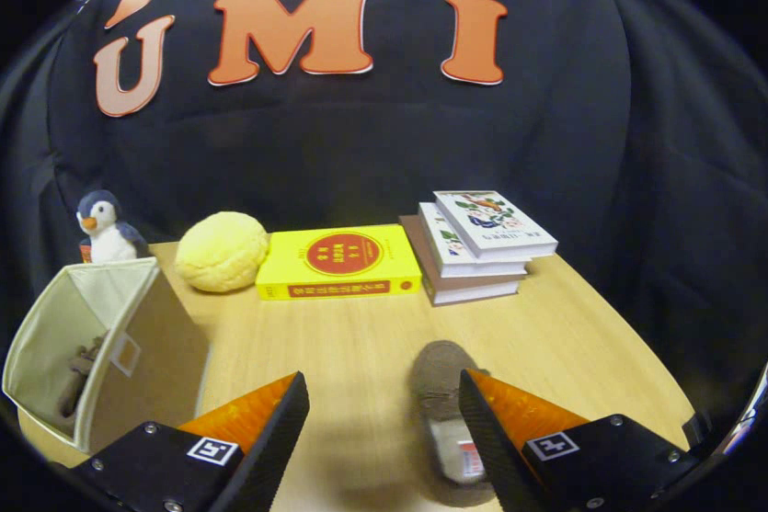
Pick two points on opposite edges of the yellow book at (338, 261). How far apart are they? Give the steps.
True span ~ 25.6 cm
Endpoints: (260, 267), (414, 257)
Apparent span = sqrt((414 - 260)**2 + (267 - 257)**2) = 154 px
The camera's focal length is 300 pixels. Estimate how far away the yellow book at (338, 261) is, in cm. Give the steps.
Distance = focal length * true span / apparent span = 300 * 25.6 / 154 = 49.9 cm
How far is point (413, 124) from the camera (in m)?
0.603
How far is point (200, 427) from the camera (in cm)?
7.6
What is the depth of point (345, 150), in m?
0.619
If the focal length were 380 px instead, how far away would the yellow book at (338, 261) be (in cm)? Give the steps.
Distance = focal length * true span / apparent span = 380 * 25.6 / 154 = 63.2 cm
